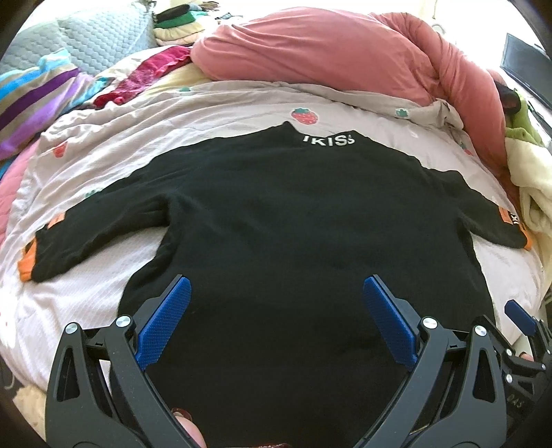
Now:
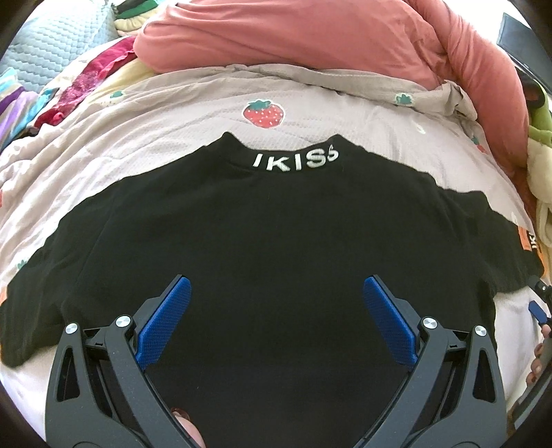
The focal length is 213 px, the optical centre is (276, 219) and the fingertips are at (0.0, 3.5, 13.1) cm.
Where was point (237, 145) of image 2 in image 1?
[293, 129]
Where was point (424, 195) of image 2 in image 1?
[411, 168]
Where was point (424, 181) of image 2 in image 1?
[413, 161]
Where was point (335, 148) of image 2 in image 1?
[352, 137]
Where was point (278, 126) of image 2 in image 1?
[315, 124]
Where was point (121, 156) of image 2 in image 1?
[203, 129]
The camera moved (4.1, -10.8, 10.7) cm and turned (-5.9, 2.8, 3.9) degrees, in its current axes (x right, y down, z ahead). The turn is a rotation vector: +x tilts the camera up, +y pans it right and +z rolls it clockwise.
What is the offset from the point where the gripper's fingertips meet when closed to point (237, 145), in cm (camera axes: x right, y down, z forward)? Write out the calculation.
In image 1: (293, 129)
Lens distortion: too large to triangulate
Depth ~ 21.0 cm
Right of the camera ~ -4.0 cm
Down from the camera ~ -7.8 cm
From the fingertips = (right, down, depth) - fingertips = (-4.0, -7.8, 21.0) - (0.0, 3.5, 13.1) = (-4.0, -11.3, 7.9) cm
Would the fingertips close on that exact spot? no
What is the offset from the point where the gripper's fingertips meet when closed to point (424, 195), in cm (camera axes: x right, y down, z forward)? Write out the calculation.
In image 1: (411, 168)
Lens distortion: too large to triangulate
Depth ~ 19.1 cm
Right of the camera ~ 16.3 cm
Down from the camera ~ -2.7 cm
From the fingertips = (right, down, depth) - fingertips = (16.3, -2.7, 19.1) - (0.0, 3.5, 13.1) = (16.3, -6.2, 6.0) cm
Would the fingertips close on that exact spot? no
